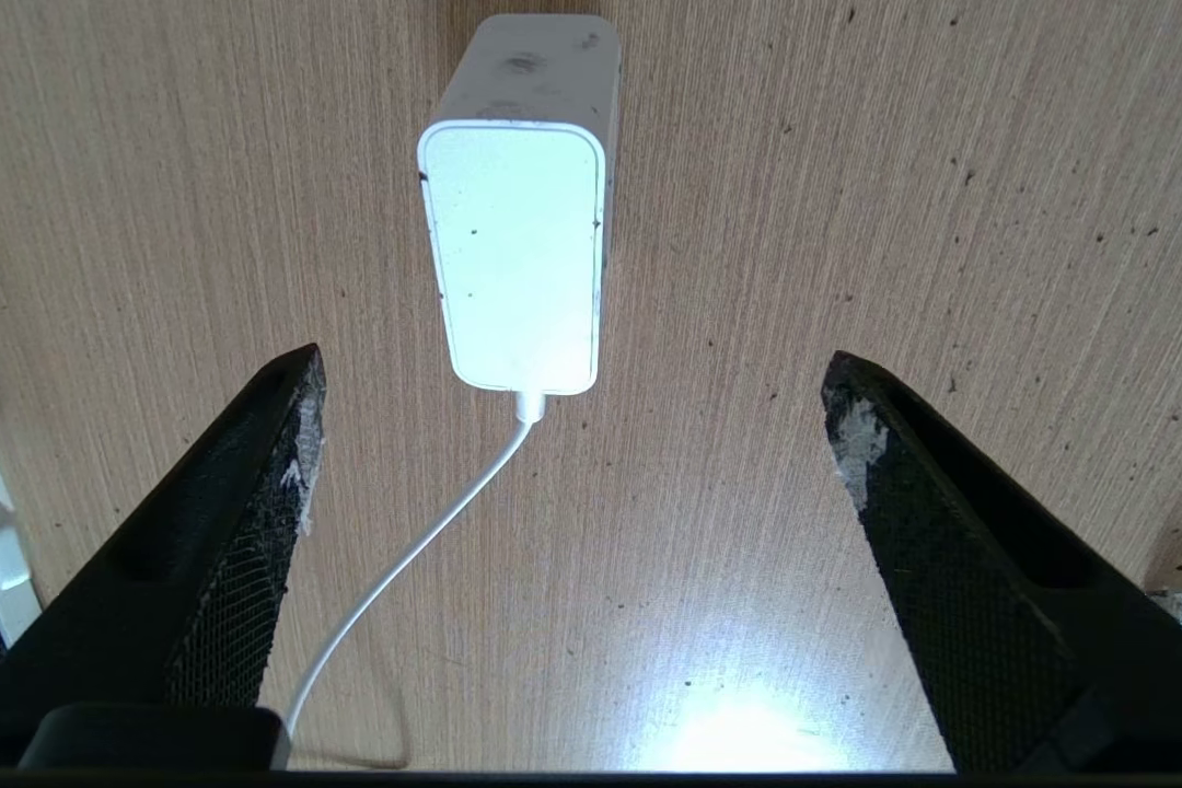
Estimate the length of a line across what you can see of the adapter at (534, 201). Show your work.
Physical span ≈ 3.0 cm
Opposite edges: (424, 194), (609, 207)
Span in the image = √((609 - 424)² + (207 - 194)²) = 185 px
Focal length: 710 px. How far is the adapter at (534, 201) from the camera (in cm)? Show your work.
Depth = focal length · physical span / span in the image = 710 · 3.0 / 185 = 11.5 cm
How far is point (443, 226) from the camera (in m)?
0.118
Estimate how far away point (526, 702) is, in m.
0.260
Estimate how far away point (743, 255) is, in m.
0.166
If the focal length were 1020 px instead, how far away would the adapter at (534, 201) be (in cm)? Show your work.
Depth = focal length · physical span / span in the image = 1020 · 3.0 / 185 = 16.5 cm
